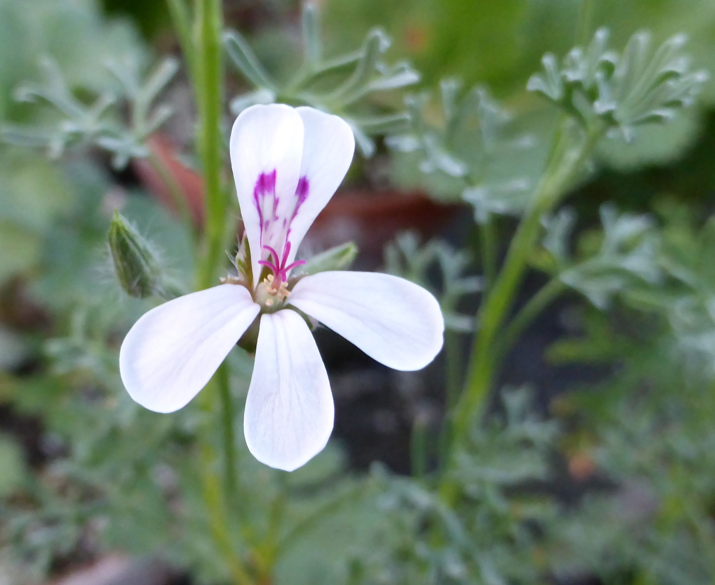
(1) The flower petal seen at [266, 174] — how wide is it in reality? Tell me briefly.
Solution: It's about 0.5 centimetres across.
(2) The white flower seen at [285, 339] — how wide is it in reality? Tell me briefly.
Solution: It's about 2.6 centimetres across.
(3) What is the true length of the flower petal seen at [266, 174], not its size in pixels? Tell me briefly.
Solution: It's about 1.4 centimetres long.
(4) distance the upper petal with purple marking seen at [285, 177] and the white flower seen at [285, 339]
Tell me briefly.
Solution: I'd say 1.2 centimetres.
